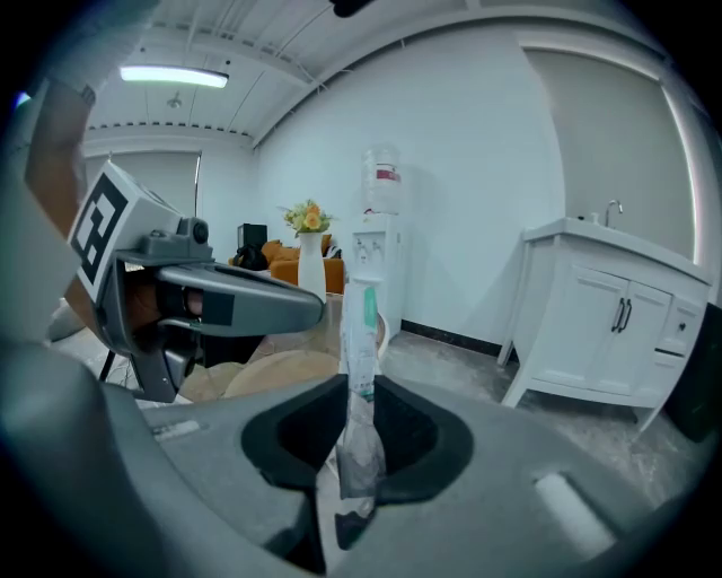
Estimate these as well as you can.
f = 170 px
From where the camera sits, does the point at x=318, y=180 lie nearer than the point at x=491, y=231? No.
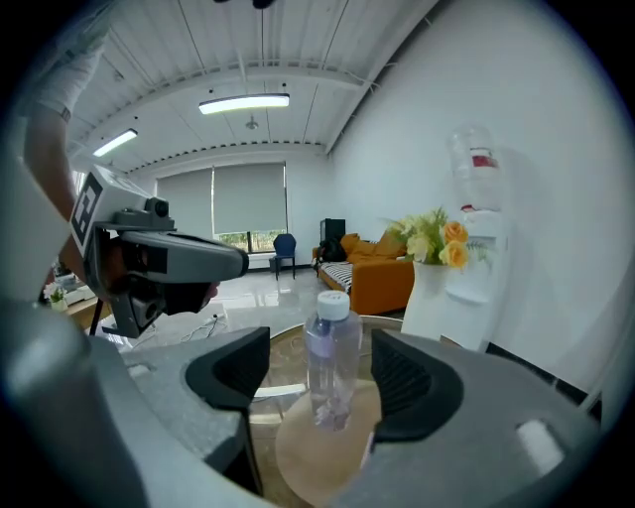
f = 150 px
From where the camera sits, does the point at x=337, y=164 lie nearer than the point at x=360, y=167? No.
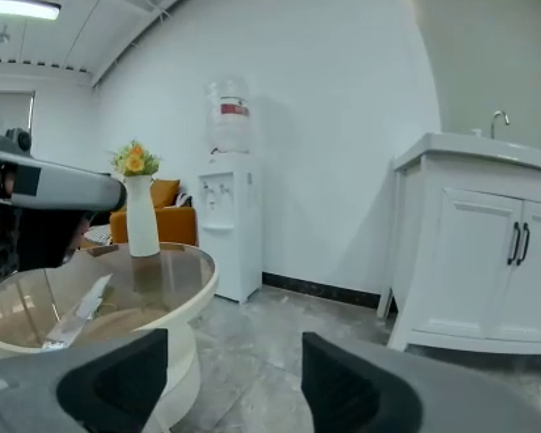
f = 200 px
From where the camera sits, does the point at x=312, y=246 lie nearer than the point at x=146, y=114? Yes.
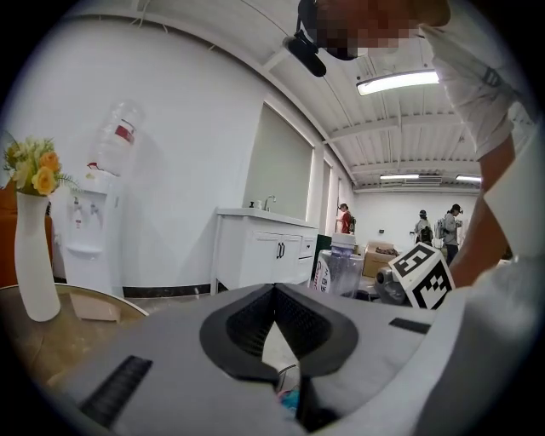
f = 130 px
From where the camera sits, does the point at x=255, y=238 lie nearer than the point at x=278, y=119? Yes.
